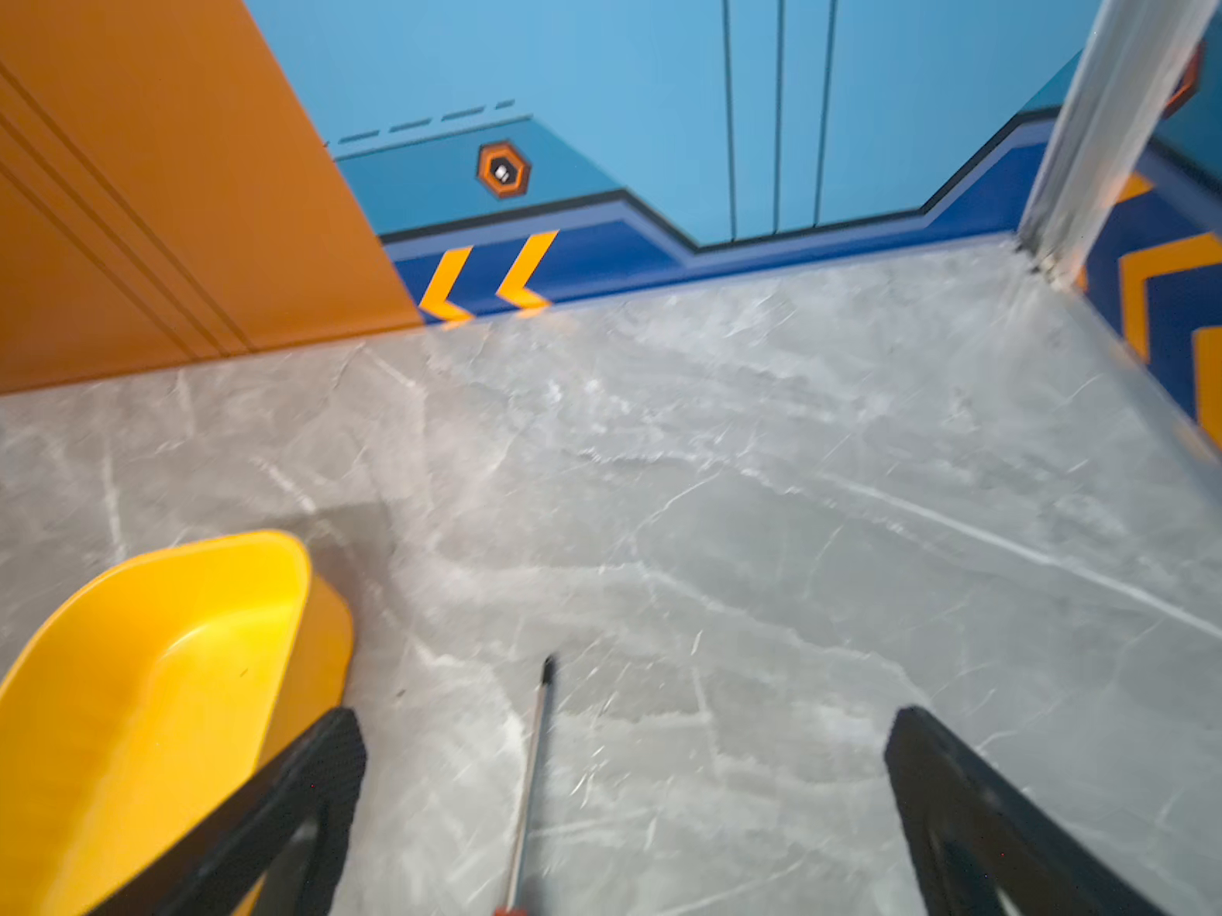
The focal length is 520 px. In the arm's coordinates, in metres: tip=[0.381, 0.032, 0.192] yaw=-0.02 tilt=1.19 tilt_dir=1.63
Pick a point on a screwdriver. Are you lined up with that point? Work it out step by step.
Screwdriver: at (550, 666)
Spot straight below the gripper: (708, 847)
Offset right in the image ≈ -0.079 m
Offset up in the image ≈ 0.077 m
Image right, in the arm's axes = (cos(yaw), sin(yaw)) = (cos(-0.02), sin(-0.02)) = (1.000, -0.020)
Image up, in the arm's axes = (-sin(yaw), cos(yaw)) = (0.020, 1.000)
Move = offset right × image right + offset up × image up = -0.079 × (1.000, -0.020) + 0.077 × (0.020, 1.000) = (-0.077, 0.079) m
Goal = tip + move = (0.381, 0.032) + (-0.077, 0.079) = (0.304, 0.111) m
Length of the move = √((-0.077)² + 0.079²) = 0.110 m
Lined up (within 0.02 m)? 0.110 ≥ 0.02, so no
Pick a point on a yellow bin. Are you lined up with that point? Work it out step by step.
Yellow bin: at (178, 672)
Spot straight below the gripper: (708, 847)
Offset right in the image ≈ -0.324 m
Offset up in the image ≈ 0.090 m
Image right, in the arm's axes = (cos(yaw), sin(yaw)) = (cos(-0.02), sin(-0.02)) = (1.000, -0.020)
Image up, in the arm's axes = (-sin(yaw), cos(yaw)) = (0.020, 1.000)
Move = offset right × image right + offset up × image up = -0.324 × (1.000, -0.020) + 0.090 × (0.020, 1.000) = (-0.322, 0.096) m
Goal = tip + move = (0.381, 0.032) + (-0.322, 0.096) = (0.059, 0.128) m
Length of the move = √((-0.322)² + 0.096²) = 0.336 m
Lined up (within 0.02 m)? 0.336 ≥ 0.02, so no
